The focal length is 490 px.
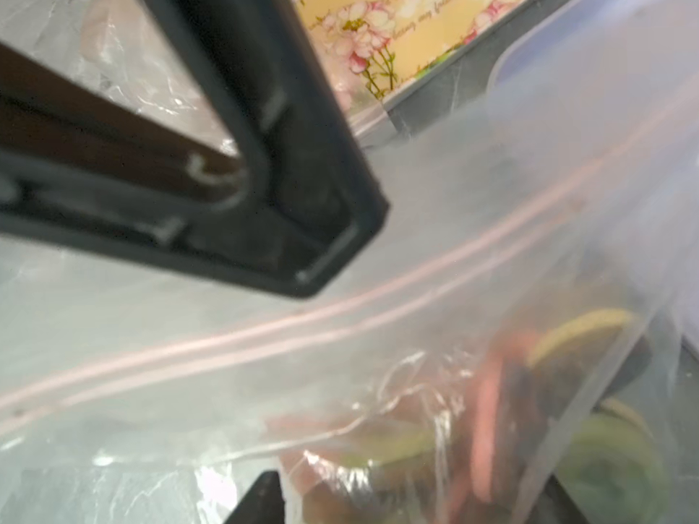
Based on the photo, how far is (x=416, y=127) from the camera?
205mm

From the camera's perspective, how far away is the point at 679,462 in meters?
0.142

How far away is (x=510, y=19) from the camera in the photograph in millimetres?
206

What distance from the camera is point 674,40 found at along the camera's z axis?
0.602 feet

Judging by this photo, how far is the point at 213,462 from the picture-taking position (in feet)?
0.599

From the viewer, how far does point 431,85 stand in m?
0.210

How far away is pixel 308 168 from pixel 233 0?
0.061 ft

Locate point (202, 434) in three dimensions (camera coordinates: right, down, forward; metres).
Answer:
(-0.051, 0.056, 0.186)

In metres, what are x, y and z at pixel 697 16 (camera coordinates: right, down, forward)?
(0.148, -0.098, 0.184)

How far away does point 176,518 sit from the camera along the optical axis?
0.591ft

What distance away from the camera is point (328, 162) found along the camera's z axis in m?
0.057

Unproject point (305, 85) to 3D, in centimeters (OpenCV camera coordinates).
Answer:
(-0.4, -1.7, 5.1)

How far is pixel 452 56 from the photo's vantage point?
0.202 m
